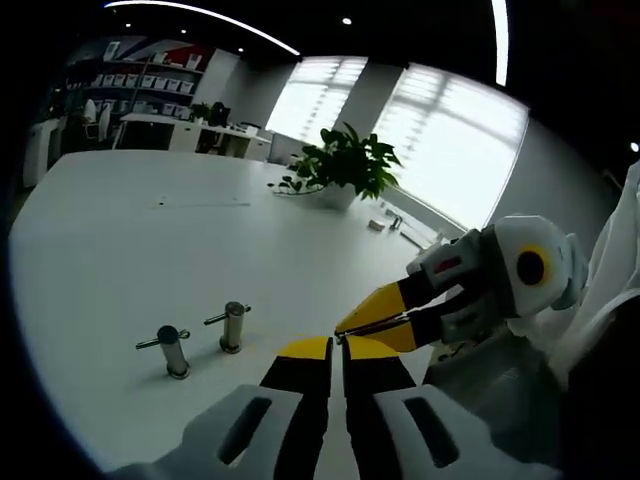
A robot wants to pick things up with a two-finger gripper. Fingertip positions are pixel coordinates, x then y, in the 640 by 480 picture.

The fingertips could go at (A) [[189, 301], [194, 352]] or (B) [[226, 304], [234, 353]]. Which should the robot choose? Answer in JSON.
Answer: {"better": "B", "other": "slips"}

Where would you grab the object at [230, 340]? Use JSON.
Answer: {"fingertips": [[200, 315], [260, 343]]}

